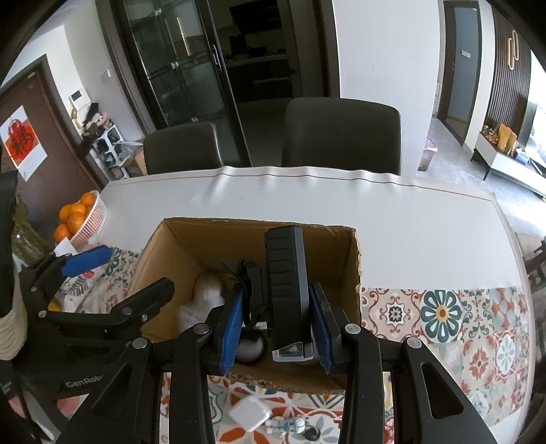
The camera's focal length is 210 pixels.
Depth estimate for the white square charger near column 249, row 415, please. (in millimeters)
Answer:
It's roughly 195 mm from the lens.
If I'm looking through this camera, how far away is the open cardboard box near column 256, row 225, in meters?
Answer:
Its depth is about 0.216 m.
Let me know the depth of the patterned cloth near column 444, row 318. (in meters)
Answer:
It's 0.242 m away.
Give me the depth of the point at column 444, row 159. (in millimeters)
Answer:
I'd estimate 1577 mm.
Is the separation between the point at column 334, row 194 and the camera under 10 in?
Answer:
No
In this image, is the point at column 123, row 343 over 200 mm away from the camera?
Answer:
No
